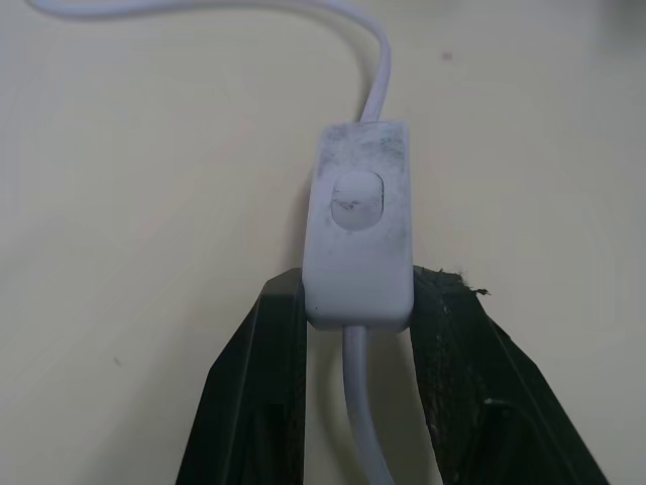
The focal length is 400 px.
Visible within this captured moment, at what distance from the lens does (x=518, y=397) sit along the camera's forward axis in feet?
0.20

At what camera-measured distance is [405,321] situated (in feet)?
0.27

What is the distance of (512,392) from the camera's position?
0.06m

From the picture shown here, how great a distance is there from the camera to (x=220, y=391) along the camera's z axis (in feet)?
0.20

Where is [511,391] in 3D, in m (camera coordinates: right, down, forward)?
(0.029, 0.023, 0.061)

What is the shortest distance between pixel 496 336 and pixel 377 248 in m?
0.03

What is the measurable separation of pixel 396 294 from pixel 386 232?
0.046ft

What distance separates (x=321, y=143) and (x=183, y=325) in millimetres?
69

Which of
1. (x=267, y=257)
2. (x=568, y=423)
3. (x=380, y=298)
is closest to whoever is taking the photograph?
(x=568, y=423)

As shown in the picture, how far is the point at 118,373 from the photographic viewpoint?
11.5cm

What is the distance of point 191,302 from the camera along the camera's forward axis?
12.5 cm

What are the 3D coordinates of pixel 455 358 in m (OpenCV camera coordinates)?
(0.022, 0.019, 0.066)

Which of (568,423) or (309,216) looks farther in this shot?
(309,216)

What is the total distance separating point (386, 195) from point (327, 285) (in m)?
0.03

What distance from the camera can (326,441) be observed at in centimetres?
10.0

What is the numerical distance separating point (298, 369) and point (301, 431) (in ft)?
0.04

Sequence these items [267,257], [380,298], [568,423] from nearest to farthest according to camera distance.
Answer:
[568,423]
[380,298]
[267,257]

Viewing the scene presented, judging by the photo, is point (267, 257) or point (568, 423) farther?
point (267, 257)

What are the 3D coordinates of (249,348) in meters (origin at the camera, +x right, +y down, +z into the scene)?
(-0.013, 0.018, 0.068)

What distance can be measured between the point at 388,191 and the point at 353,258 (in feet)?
0.06

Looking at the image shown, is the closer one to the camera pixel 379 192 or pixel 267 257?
pixel 379 192

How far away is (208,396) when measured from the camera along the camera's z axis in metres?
0.06

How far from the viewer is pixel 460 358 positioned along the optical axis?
0.211 feet
